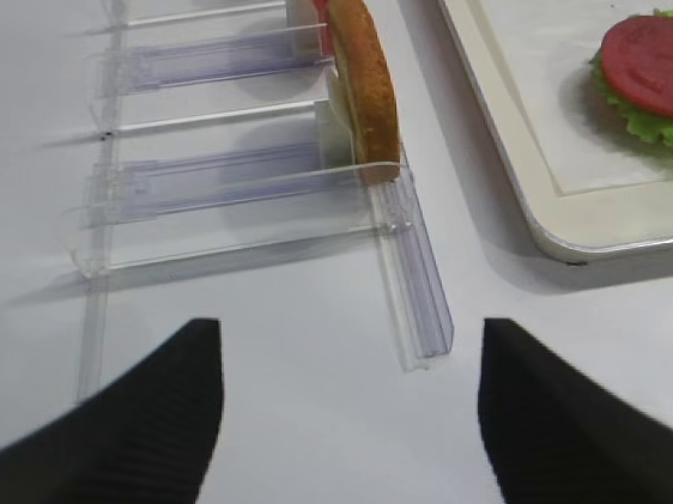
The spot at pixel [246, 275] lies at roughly 320 mm from the camera.
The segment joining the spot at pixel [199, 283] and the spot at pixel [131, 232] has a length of 55 mm.
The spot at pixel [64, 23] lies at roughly 442 mm from the camera.
